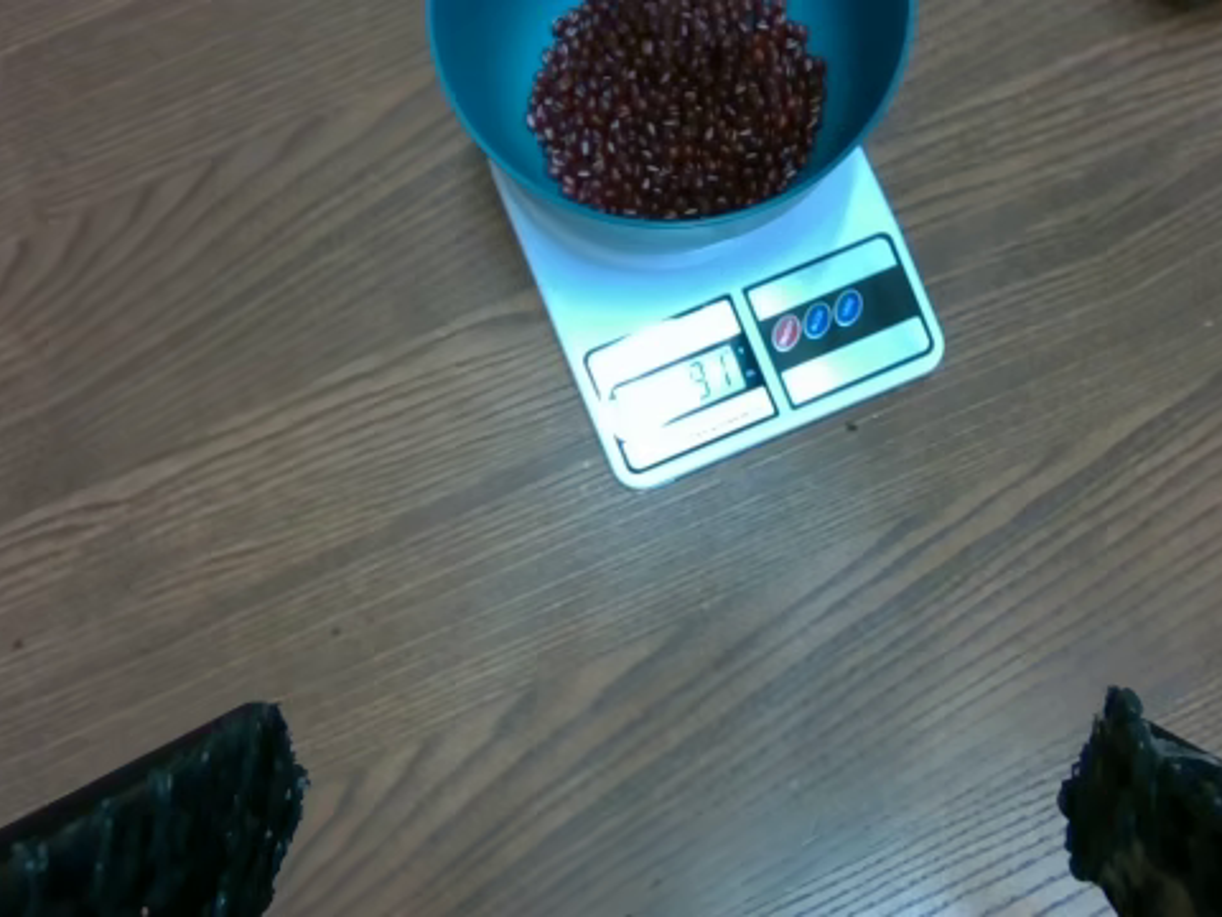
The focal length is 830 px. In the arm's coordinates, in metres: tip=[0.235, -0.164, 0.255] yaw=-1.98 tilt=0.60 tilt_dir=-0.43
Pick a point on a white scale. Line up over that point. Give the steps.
White scale: pixel (731, 340)
Where the gripper would land: (691, 629)
Gap right in the picture ≈ 0.016 m
Gap up in the picture ≈ 0.120 m
Picture right, in the arm's axes = (cos(yaw), sin(yaw)) = (cos(-1.98), sin(-1.98)) = (-0.398, -0.917)
Picture up, in the arm's axes = (-sin(yaw), cos(yaw)) = (0.917, -0.398)
Move = gap right × picture right + gap up × picture up = 0.016 × (-0.398, -0.917) + 0.120 × (0.917, -0.398) = (0.104, -0.062) m
Target = tip + move = (0.235, -0.164) + (0.104, -0.062) = (0.339, -0.226) m
Distance to move = √(0.104² + (-0.062)²) = 0.121 m
Lined up before moving (within 0.02 m)? 0.121 ≥ 0.02, so no
